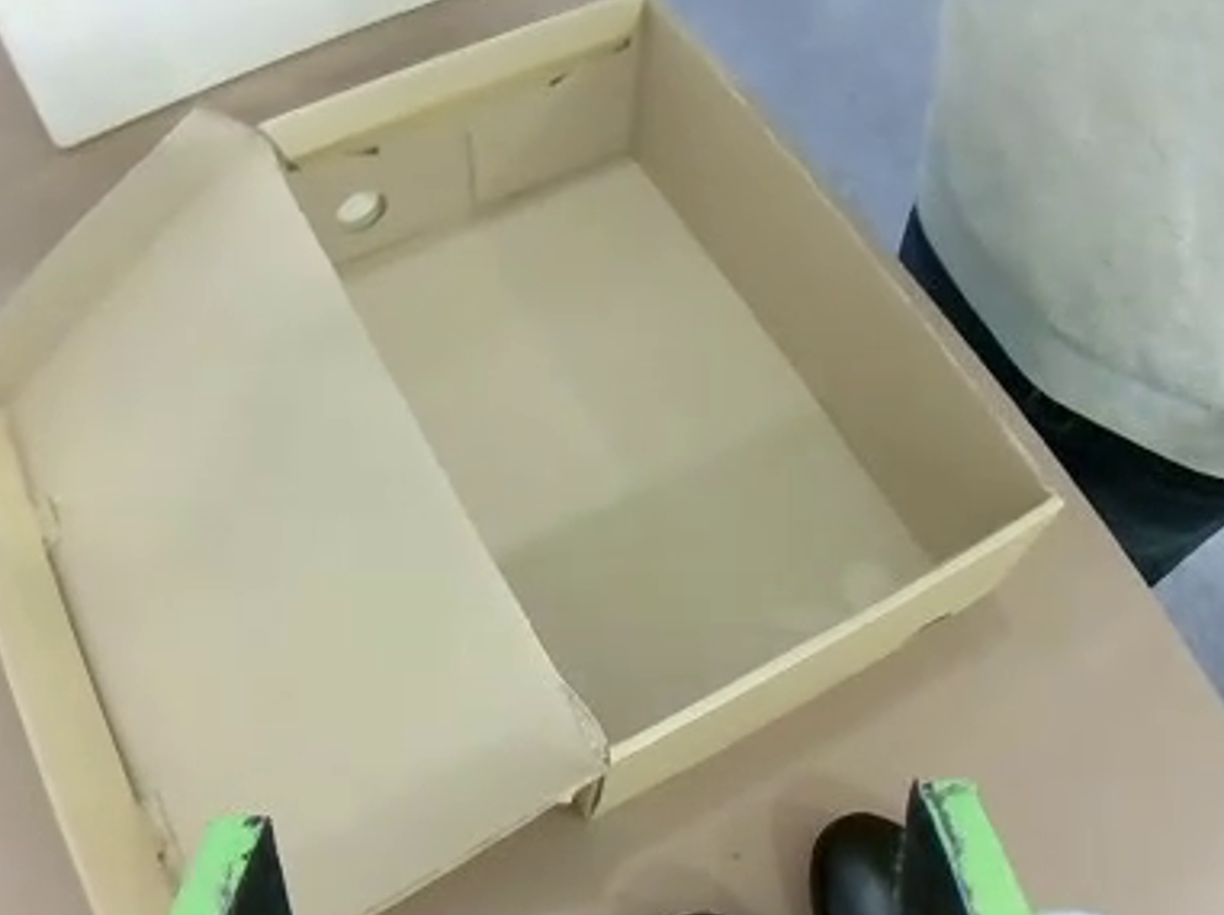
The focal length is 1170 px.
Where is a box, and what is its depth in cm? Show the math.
Pixel: (621, 402)
Endpoints: (1, 648), (870, 247)
Span in pixels = √((870 - 1)² + (648 - 247)²) = 957 px
Actual span ≈ 42.1 cm
Distance = focal length × actual span / span in pixels = 1170 × 42.1 / 957 = 51.5 cm
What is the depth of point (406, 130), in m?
0.53
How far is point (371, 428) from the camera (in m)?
0.44
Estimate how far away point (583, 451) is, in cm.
54.4
